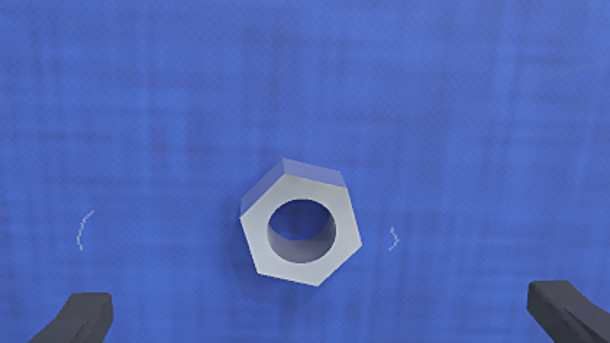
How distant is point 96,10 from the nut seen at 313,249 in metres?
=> Around 0.095m.
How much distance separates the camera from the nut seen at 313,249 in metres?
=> Around 0.186m.
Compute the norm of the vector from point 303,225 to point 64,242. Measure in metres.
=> Around 0.077m.
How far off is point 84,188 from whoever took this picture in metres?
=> Around 0.185m.
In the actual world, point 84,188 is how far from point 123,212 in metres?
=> Around 0.014m.
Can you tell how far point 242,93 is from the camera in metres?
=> Around 0.179m.
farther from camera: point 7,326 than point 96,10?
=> Yes.
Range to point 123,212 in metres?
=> Around 0.188m.
